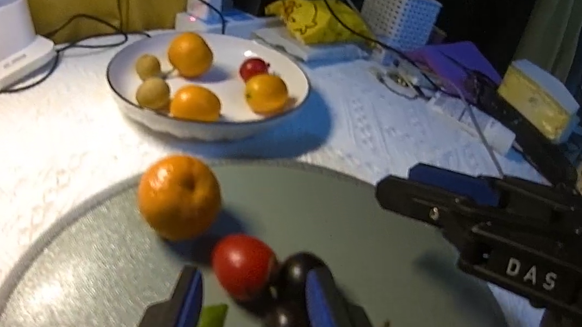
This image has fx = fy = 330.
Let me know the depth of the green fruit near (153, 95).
0.24 metres
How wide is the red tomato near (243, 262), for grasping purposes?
0.03 metres
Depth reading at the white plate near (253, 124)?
0.22 metres
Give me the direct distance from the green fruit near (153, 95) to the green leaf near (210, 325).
0.17 metres
